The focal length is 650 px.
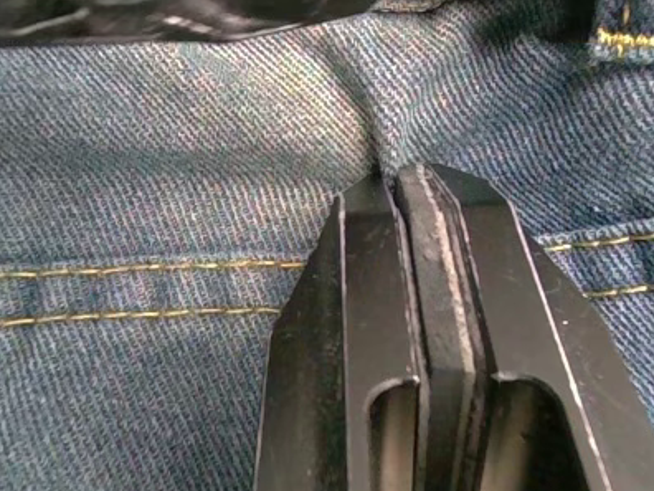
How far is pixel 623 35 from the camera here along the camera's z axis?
0.262 ft

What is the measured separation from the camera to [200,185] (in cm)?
9.6

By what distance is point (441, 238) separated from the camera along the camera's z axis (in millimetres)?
75

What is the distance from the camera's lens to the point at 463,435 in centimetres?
6.2

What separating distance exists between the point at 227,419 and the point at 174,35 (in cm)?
5.0

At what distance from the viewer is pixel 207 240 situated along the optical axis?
9.5 centimetres

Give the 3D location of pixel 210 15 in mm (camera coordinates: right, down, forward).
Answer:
(-12, -23, 65)

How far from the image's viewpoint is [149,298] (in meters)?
0.093

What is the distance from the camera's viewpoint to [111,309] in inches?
3.64

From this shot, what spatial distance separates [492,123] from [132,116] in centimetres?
5.3

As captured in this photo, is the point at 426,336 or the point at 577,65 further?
the point at 577,65

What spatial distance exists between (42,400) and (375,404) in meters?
0.053

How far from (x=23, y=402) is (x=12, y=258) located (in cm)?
2.0

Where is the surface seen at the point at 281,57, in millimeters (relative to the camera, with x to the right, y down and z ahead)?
(-7, -28, 95)

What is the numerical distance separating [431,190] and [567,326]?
1.17 inches

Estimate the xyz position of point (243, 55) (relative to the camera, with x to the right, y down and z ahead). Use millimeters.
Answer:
(-12, -28, 94)

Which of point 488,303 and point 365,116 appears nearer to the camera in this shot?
point 488,303

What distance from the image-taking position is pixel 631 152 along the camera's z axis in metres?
0.087

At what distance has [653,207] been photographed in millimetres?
88

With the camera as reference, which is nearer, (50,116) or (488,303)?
(488,303)

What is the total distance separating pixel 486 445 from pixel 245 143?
5.5 centimetres
